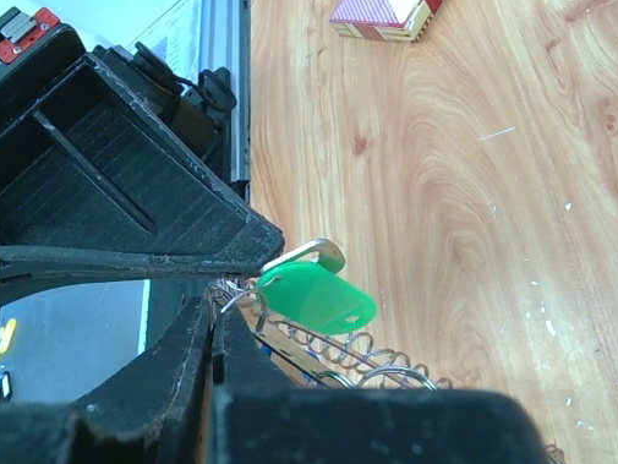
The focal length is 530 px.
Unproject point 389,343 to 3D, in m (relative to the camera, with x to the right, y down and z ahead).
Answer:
(0.051, 0.072, 0.346)

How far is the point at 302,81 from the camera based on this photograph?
0.51m

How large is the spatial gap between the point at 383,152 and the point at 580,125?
13.0 cm

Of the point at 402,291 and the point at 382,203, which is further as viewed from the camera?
the point at 382,203

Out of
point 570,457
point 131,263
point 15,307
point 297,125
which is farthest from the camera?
point 15,307

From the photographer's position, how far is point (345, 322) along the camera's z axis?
16.9cm

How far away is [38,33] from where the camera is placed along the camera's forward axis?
0.449 feet

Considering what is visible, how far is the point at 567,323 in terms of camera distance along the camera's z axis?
292mm

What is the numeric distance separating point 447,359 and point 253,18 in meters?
0.45

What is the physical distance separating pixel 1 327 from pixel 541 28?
2.384 ft

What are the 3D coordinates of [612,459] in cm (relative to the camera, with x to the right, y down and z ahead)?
(13.8, 10.5, 25.8)

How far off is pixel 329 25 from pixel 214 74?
0.433 feet

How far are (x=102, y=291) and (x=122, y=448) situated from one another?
1.883 feet

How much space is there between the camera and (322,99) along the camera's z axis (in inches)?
18.82

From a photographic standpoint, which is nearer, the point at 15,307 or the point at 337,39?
the point at 337,39

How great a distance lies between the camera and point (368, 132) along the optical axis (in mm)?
429

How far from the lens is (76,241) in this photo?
0.14 m

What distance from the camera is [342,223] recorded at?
40.8 cm

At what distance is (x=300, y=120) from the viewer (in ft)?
1.59

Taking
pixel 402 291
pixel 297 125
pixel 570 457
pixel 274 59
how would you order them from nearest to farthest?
pixel 570 457 → pixel 402 291 → pixel 297 125 → pixel 274 59

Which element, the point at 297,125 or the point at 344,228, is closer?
the point at 344,228

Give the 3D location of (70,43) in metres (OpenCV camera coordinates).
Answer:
(-0.068, -0.054, 0.142)

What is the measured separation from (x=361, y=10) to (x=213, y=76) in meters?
0.17
